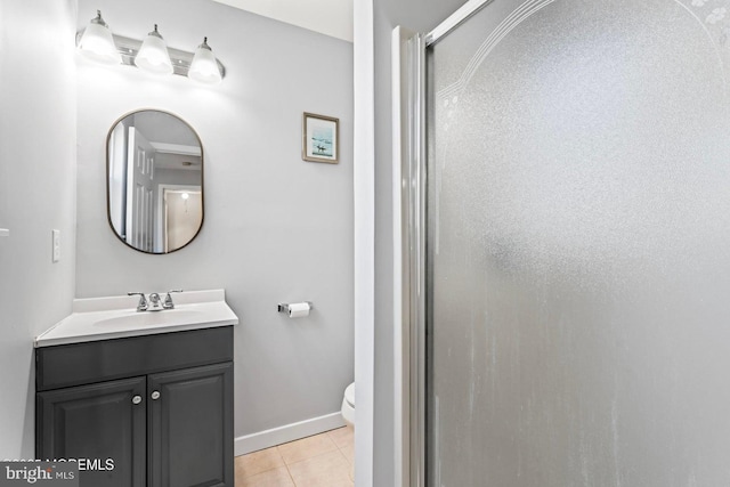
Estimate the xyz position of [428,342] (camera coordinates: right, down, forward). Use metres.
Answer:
(0.20, 0.31, 1.09)

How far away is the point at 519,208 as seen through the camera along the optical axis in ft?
2.62

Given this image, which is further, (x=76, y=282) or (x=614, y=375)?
(x=76, y=282)

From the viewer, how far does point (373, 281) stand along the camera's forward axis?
109 centimetres

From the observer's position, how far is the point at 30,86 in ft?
3.92

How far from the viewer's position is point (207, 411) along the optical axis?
1558 mm

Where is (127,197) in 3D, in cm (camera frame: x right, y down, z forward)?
(-122, -23, 182)

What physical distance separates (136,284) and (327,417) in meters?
1.40

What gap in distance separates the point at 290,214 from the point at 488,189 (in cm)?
153

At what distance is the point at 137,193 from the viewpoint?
1.85 m

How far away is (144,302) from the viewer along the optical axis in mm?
1773

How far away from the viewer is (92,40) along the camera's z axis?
5.34 ft

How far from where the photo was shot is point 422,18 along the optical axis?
3.75ft

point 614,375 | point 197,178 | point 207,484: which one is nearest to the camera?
point 614,375

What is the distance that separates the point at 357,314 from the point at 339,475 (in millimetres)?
1185

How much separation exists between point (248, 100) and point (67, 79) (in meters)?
0.81

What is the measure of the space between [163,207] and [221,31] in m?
1.05

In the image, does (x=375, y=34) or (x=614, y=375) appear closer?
(x=614, y=375)

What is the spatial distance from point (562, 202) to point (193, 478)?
1.79 m

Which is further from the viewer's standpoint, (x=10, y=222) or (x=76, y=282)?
(x=76, y=282)

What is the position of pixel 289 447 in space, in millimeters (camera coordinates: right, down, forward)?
(-452, 1217, 2104)

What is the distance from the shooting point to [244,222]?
2068mm

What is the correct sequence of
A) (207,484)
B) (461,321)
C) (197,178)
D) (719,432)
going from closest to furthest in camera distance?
(719,432) < (461,321) < (207,484) < (197,178)
